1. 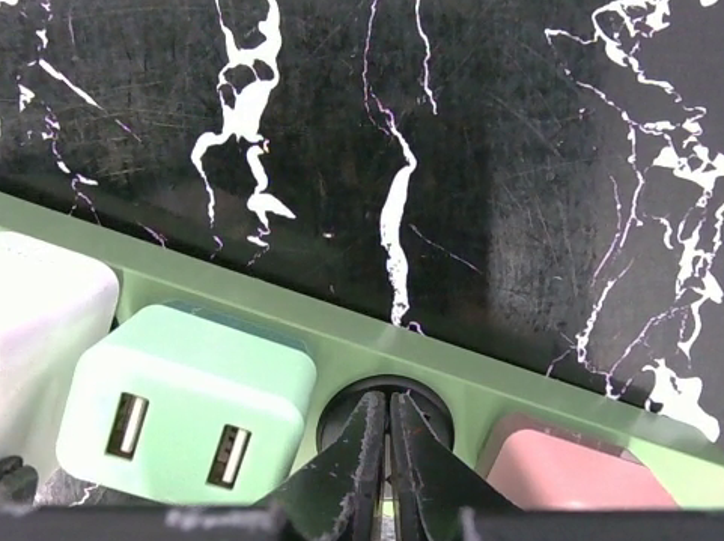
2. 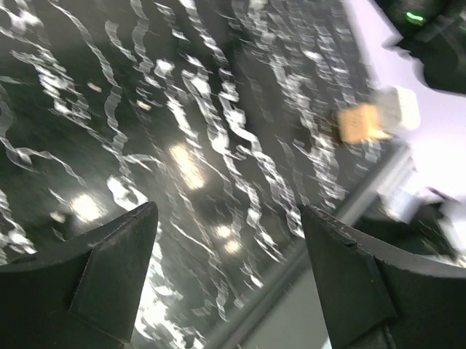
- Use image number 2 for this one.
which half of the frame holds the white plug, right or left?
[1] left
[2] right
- [2]
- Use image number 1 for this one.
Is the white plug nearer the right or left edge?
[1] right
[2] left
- [2]
